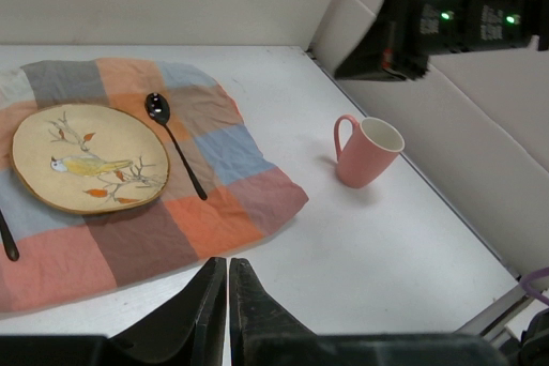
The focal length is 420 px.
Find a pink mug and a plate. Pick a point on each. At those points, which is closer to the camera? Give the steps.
Pink mug: pixel (374, 145), depth ≈ 64.7 cm
Plate: pixel (88, 159), depth ≈ 55.0 cm
Depths: 55.0 < 64.7
Closer: plate
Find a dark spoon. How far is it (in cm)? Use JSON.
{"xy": [157, 107], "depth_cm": 64.8}
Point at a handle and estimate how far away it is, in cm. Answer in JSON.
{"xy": [10, 246], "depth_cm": 44.1}
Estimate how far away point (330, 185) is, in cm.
71.3
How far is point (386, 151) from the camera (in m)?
0.649
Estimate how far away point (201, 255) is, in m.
0.521
